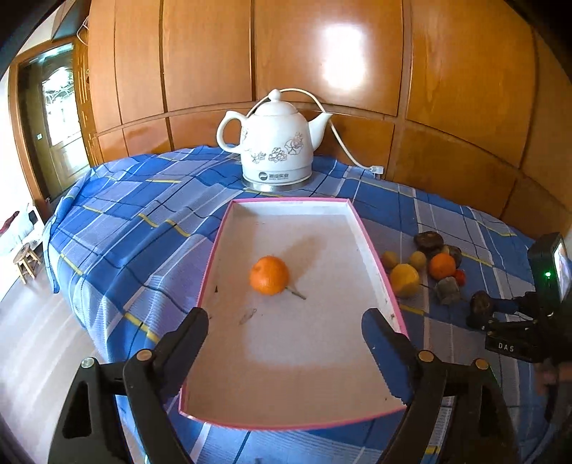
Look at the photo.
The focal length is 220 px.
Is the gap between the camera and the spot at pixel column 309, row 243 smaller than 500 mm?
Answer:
yep
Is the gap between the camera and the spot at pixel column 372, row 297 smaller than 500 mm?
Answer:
yep
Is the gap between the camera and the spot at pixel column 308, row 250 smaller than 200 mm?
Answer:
nope
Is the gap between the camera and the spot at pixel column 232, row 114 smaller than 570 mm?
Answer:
yep
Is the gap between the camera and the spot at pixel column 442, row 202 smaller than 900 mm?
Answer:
yep
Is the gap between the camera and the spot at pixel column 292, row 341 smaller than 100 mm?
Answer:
nope
